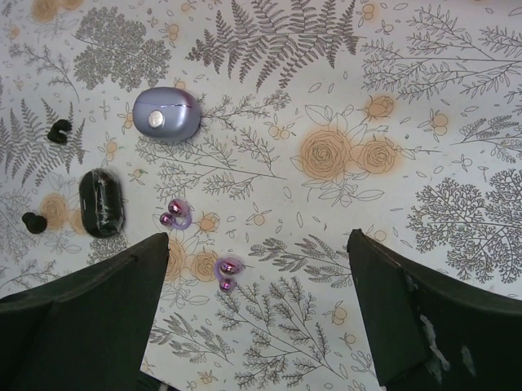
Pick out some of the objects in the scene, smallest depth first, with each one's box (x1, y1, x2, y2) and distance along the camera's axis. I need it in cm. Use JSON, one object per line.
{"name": "purple bead hair tie", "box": [214, 257, 244, 292], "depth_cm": 26.4}
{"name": "purple bead hair tie", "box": [159, 199, 192, 230], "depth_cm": 28.3}
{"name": "small black object", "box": [79, 169, 124, 238], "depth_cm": 29.4}
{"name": "small black object", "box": [47, 119, 72, 144], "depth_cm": 33.2}
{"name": "small black object", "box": [22, 212, 47, 235], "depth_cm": 33.3}

